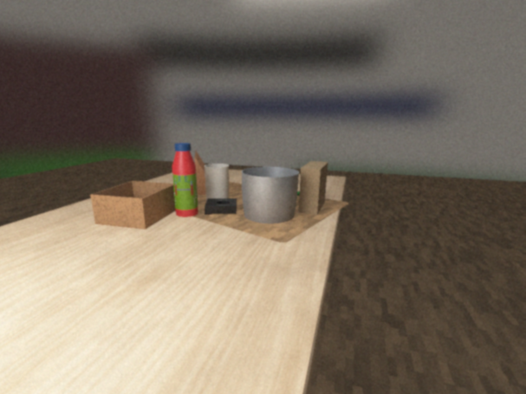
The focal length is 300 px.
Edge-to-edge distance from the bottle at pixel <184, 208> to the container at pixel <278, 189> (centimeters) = 9 centimetres
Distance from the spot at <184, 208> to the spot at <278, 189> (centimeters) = 19 centimetres
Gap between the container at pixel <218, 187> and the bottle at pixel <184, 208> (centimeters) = 7 centimetres
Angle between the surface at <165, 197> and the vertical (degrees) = 0 deg
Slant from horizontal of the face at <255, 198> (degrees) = 87 deg
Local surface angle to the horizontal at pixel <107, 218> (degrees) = 90 deg
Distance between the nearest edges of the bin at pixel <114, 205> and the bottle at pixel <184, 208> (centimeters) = 1 centimetre
